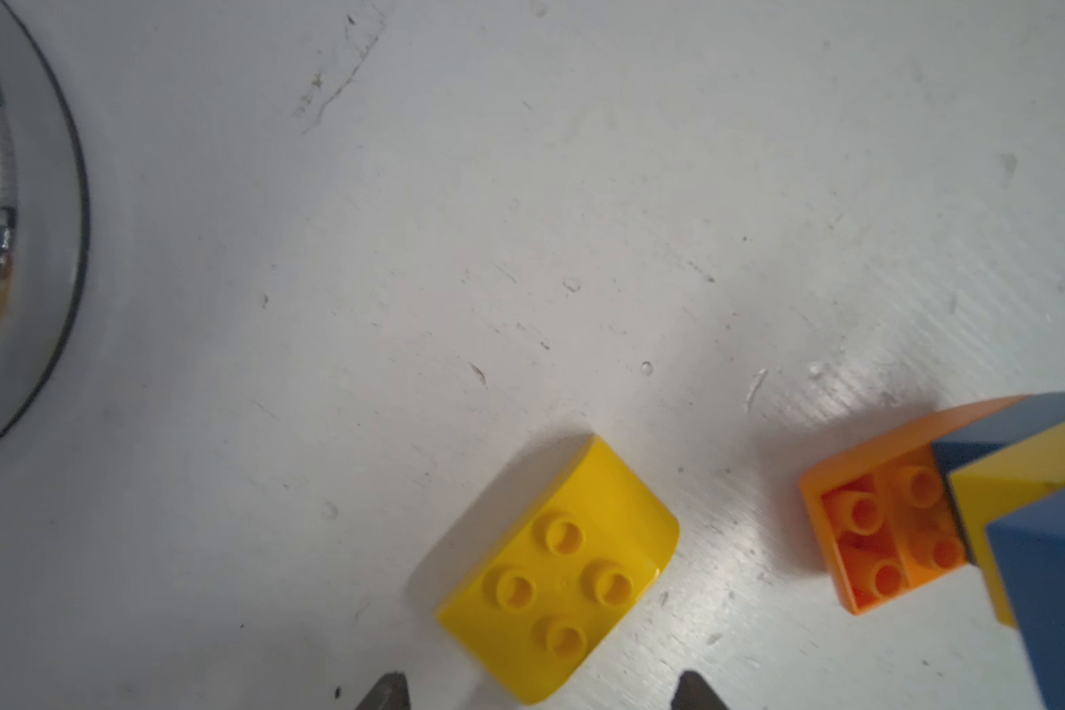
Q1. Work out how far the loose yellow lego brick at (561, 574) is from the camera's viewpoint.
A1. 106 millimeters

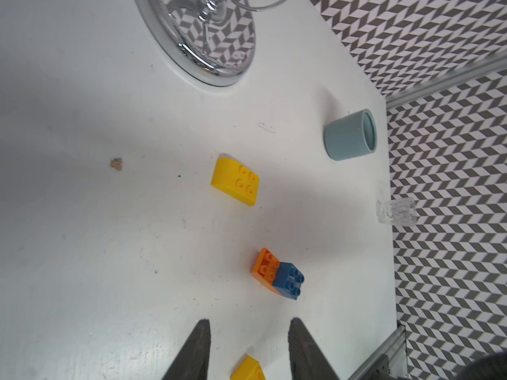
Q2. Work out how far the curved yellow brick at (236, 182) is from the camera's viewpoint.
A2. 251 millimeters

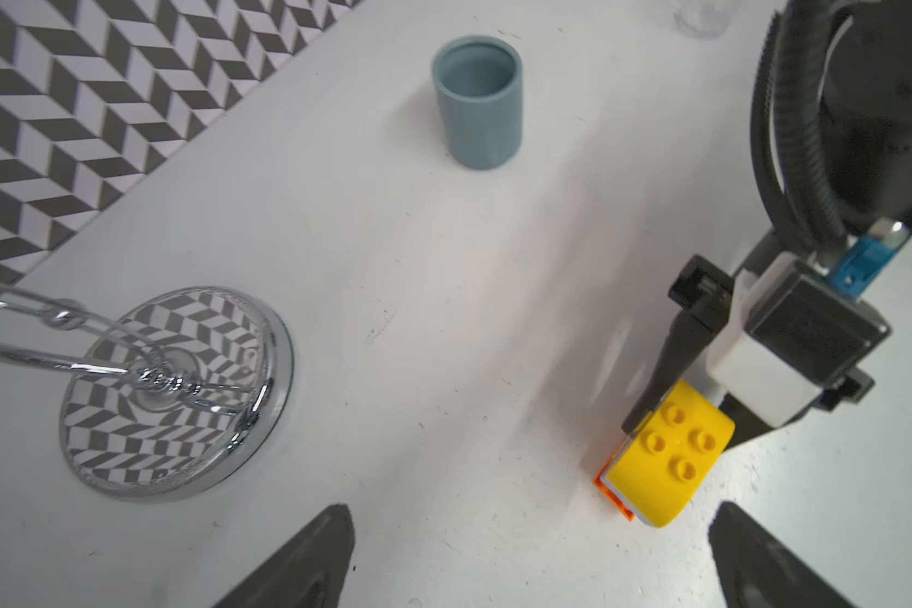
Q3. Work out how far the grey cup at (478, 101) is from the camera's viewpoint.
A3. 281 millimeters

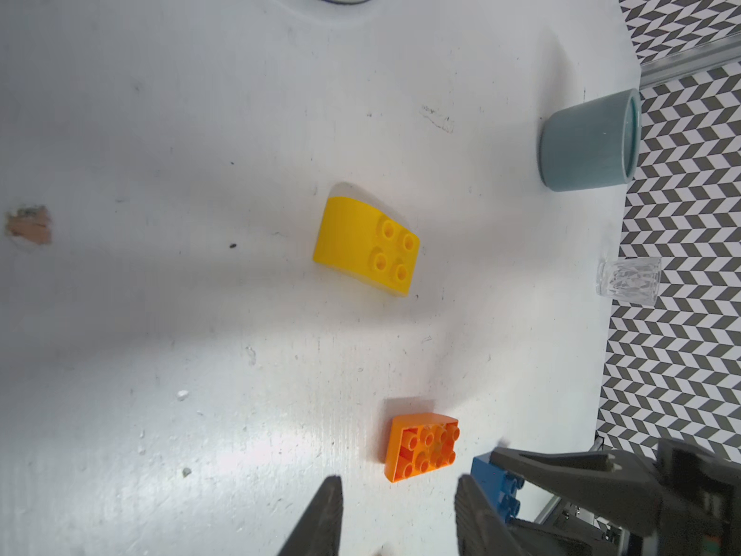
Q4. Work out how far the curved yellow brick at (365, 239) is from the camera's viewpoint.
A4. 162 millimeters

